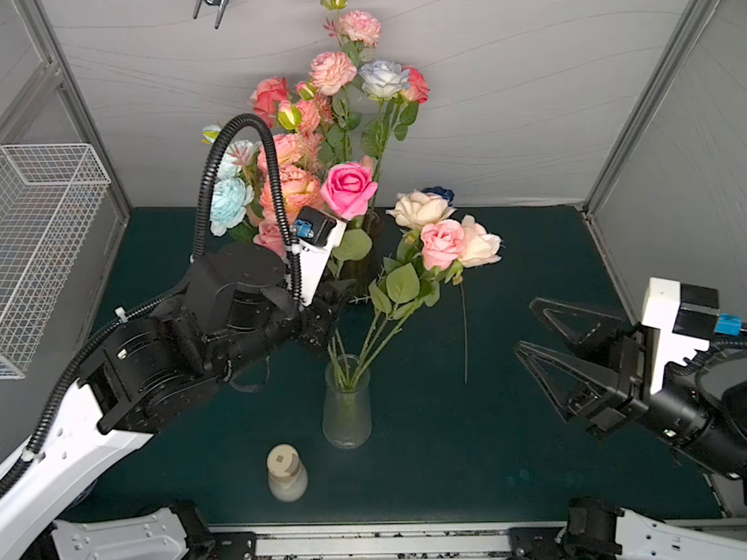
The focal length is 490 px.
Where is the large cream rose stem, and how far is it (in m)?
(481, 248), 0.616 m
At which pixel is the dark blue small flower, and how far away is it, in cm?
(436, 189), 122.9 cm
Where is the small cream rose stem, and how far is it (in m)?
(413, 210), 0.652 m
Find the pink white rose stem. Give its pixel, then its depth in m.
(442, 240), 0.591 m
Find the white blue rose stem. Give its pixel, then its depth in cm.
(380, 80), 77.3 cm
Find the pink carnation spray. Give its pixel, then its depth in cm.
(315, 109), 80.2 cm
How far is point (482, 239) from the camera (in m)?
0.61
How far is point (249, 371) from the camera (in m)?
0.44
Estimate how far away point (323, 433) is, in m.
0.88
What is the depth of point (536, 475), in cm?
83.3
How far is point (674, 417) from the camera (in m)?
0.41
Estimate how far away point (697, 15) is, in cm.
89.2
